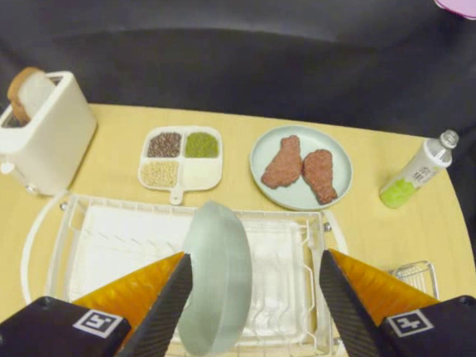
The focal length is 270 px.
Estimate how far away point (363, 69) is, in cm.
59.1
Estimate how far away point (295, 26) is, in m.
0.512
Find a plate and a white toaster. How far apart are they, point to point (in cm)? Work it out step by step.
Plate: pixel (293, 197), depth ~ 46.9 cm
White toaster: pixel (39, 149), depth ~ 31.9 cm
Offset in the image plane ~ 42.5 cm
Depth offset = 46.9 - 31.9 = 15.0 cm
Straight-line distance = sqrt(offset in the image plane**2 + depth offset**2) = sqrt(42.5**2 + 15.0**2) = 45.1 cm
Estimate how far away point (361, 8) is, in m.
0.459
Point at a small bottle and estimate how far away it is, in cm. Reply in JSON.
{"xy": [433, 157], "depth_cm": 34.9}
